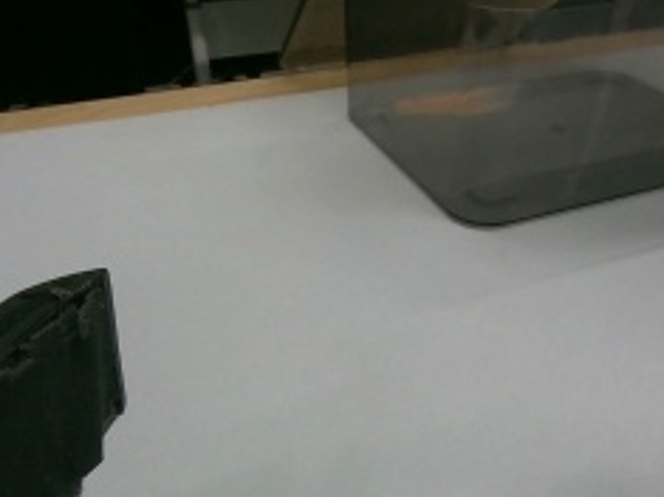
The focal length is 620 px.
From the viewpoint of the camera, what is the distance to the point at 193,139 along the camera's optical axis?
379 millimetres

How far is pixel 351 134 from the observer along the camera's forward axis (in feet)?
1.254

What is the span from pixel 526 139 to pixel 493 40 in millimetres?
47

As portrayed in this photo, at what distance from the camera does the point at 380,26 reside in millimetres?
320

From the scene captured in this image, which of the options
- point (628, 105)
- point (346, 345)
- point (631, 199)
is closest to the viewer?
point (346, 345)

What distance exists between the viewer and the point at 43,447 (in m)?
0.069

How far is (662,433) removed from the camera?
0.617 ft

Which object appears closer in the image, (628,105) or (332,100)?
(628,105)

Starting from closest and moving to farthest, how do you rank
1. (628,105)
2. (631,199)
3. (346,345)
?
(346,345), (628,105), (631,199)

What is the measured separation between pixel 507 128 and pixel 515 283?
0.066 meters

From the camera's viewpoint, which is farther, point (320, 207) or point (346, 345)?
point (320, 207)

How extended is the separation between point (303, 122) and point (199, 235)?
0.446 feet

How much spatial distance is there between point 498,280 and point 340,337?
0.075 m

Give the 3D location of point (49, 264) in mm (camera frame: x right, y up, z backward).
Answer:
(-124, -7, -277)

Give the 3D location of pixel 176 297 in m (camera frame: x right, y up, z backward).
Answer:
(-0.063, -0.020, -0.254)

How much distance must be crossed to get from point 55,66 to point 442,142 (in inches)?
67.02

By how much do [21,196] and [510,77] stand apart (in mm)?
249

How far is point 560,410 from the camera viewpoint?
0.649ft

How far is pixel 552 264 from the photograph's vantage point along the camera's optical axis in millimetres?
265

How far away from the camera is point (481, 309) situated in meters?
0.241

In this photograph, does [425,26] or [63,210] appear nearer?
[425,26]

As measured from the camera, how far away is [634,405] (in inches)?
7.82

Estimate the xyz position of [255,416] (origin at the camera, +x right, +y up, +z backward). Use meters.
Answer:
(-0.025, -0.055, -0.201)
